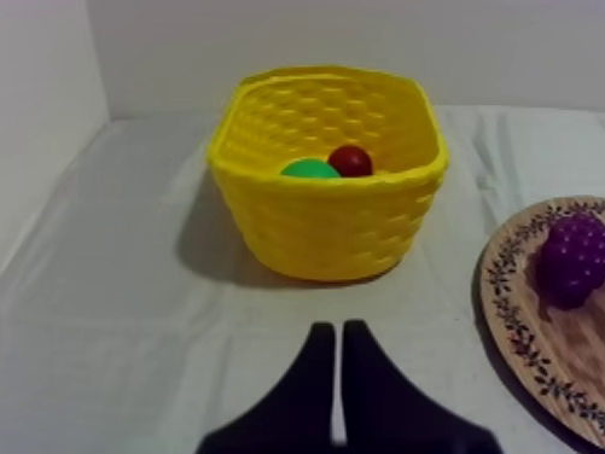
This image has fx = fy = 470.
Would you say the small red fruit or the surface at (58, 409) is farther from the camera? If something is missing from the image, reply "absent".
The more distant is the small red fruit.
